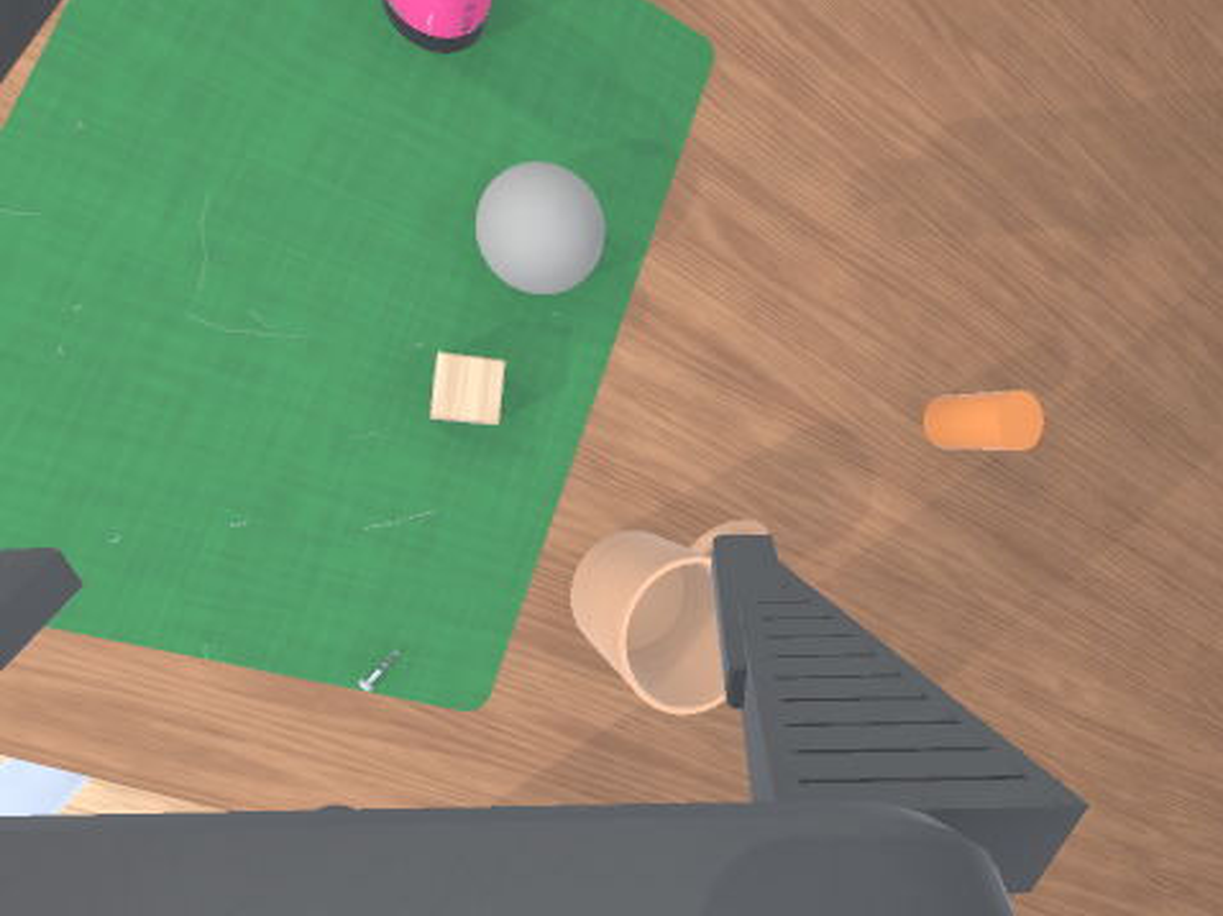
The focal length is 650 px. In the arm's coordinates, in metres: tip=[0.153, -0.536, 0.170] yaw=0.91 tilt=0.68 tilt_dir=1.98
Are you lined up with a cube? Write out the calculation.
Cube: at (466, 390)
Spot straight below the gripper: (400, 476)
Error right in the picture ≈ 0.032 m
Error up in the picture ≈ 0.044 m
Picture right, in the arm's axes = (cos(yaw), sin(yaw)) = (cos(0.91), sin(0.91)) = (0.614, 0.790)
Picture up, in the arm's axes = (-sin(yaw), cos(yaw)) = (-0.790, 0.614)
Move = error right × picture right + error up × picture up = 0.032 × (0.614, 0.790) + 0.044 × (-0.790, 0.614) = (-0.015, 0.052) m
Target = tip + move = (0.153, -0.536) + (-0.015, 0.052) = (0.138, -0.484) m
Distance to move = √((-0.015)² + 0.052²) = 0.054 m
Lined up (within 0.02 m)? 0.054 ≥ 0.02, so no
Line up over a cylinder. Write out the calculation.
Cylinder: at (986, 420)
Spot straight below the gripper: (400, 476)
Error right in the picture ≈ 0.356 m
Error up in the picture ≈ 0.022 m
Picture right, in the arm's axes = (cos(yaw), sin(yaw)) = (cos(0.91), sin(0.91)) = (0.614, 0.790)
Picture up, in the arm's axes = (-sin(yaw), cos(yaw)) = (-0.790, 0.614)
Move = error right × picture right + error up × picture up = 0.356 × (0.614, 0.790) + 0.022 × (-0.790, 0.614) = (0.201, 0.295) m
Target = tip + move = (0.153, -0.536) + (0.201, 0.295) = (0.354, -0.241) m
Distance to move = √(0.201² + 0.295²) = 0.357 m
Lined up to begin with (within 0.02 m)? 0.357 ≥ 0.02, so no
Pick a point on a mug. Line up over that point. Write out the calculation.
Mug: at (661, 617)
Spot straight below the gripper: (400, 476)
Error right in the picture ≈ 0.145 m
Error up in the picture ≈ -0.092 m
Picture right, in the arm's axes = (cos(yaw), sin(yaw)) = (cos(0.91), sin(0.91)) = (0.614, 0.790)
Picture up, in the arm's axes = (-sin(yaw), cos(yaw)) = (-0.790, 0.614)
Move = error right × picture right + error up × picture up = 0.145 × (0.614, 0.790) + (-0.092) × (-0.790, 0.614) = (0.162, 0.058) m
Target = tip + move = (0.153, -0.536) + (0.162, 0.058) = (0.315, -0.478) m
Distance to move = √(0.162² + 0.058²) = 0.172 m
Lined up to begin with (within 0.02 m)? 0.172 ≥ 0.02, so no
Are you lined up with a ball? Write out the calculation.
Ball: at (541, 229)
Spot straight below the gripper: (400, 476)
Error right in the picture ≈ 0.065 m
Error up in the picture ≈ 0.119 m
Picture right, in the arm's axes = (cos(yaw), sin(yaw)) = (cos(0.91), sin(0.91)) = (0.614, 0.790)
Picture up, in the arm's axes = (-sin(yaw), cos(yaw)) = (-0.790, 0.614)
Move = error right × picture right + error up × picture up = 0.065 × (0.614, 0.790) + 0.119 × (-0.790, 0.614) = (-0.054, 0.124) m
Target = tip + move = (0.153, -0.536) + (-0.054, 0.124) = (0.099, -0.412) m
Distance to move = √((-0.054)² + 0.124²) = 0.135 m
Lined up (within 0.02 m)? 0.135 ≥ 0.02, so no
